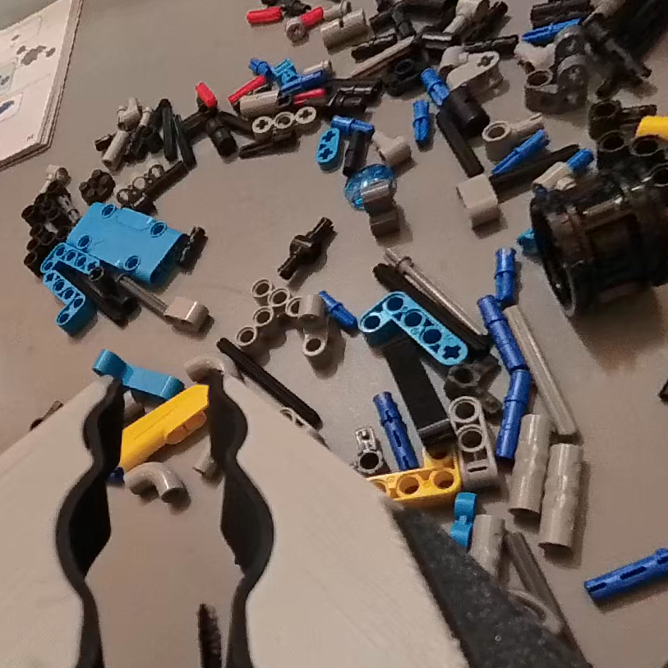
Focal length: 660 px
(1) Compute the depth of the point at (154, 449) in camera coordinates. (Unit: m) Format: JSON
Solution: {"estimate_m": 0.200}
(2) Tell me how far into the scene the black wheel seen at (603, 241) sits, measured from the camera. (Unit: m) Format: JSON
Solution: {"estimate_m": 0.173}
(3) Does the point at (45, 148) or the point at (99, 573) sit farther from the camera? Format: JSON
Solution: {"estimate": "point at (45, 148)"}
